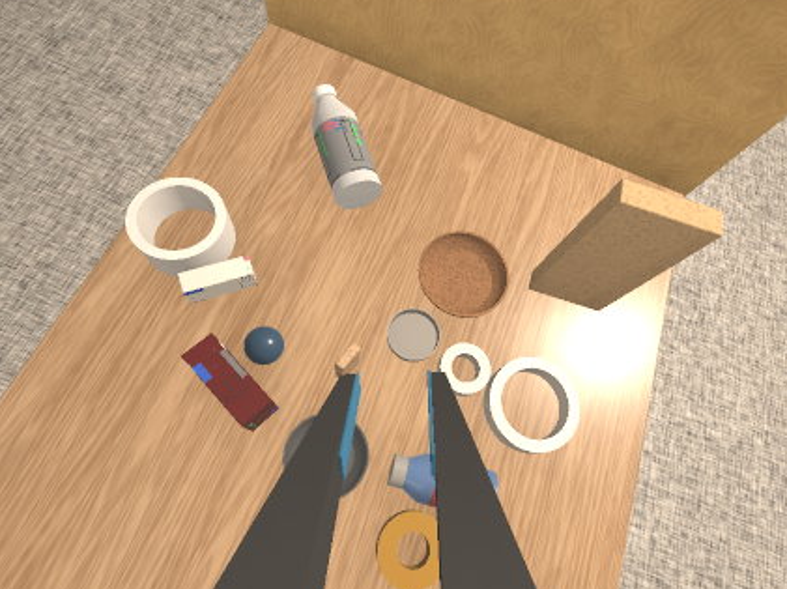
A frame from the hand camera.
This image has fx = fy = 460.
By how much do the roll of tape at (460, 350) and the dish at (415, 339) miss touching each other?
0.9 cm
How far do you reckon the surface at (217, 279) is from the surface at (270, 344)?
9.0 cm
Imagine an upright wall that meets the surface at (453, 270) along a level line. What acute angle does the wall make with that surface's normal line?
0 degrees
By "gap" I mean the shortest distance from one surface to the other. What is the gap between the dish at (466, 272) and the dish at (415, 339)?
1.1 cm
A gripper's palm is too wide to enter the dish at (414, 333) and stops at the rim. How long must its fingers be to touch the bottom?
1.1 cm
